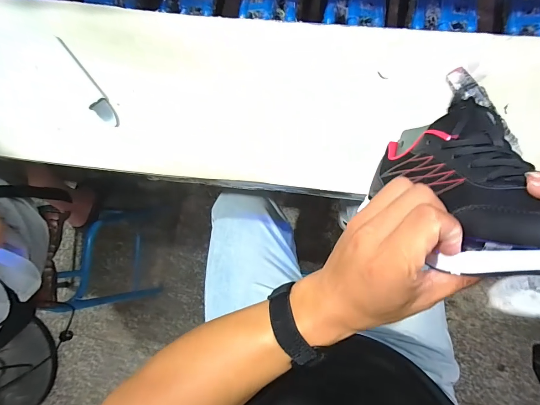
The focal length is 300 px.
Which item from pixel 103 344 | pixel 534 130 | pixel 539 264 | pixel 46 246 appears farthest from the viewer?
pixel 103 344

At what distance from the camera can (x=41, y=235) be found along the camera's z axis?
65.0 cm

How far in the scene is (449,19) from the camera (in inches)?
18.14

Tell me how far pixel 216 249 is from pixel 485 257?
47.5 cm

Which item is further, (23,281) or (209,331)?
(23,281)

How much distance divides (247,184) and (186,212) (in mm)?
773

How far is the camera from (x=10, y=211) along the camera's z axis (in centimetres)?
56.9

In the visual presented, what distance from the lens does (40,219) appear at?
0.648m

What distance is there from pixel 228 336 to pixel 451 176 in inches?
9.56

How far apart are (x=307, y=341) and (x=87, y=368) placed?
130.0 cm

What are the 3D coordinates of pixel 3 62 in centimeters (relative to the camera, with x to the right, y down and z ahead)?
(-39.4, -20.7, 45.4)

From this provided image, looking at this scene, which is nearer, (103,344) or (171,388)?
(171,388)

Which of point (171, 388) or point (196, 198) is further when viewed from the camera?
point (196, 198)

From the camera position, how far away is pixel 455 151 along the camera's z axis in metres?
0.256

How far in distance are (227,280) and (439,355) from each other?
1.190 ft

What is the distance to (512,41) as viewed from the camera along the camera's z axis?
0.389m

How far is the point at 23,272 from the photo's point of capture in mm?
575

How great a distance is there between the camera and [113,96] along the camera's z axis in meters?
0.438

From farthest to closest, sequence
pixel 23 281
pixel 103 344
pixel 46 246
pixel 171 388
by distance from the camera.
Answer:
pixel 103 344 → pixel 46 246 → pixel 23 281 → pixel 171 388

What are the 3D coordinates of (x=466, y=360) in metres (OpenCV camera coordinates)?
(0.661, 0.531, 1.015)

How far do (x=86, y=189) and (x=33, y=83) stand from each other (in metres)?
0.661

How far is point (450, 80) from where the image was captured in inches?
15.09

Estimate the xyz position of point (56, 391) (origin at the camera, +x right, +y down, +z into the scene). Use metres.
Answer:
(-0.820, 0.726, 1.187)
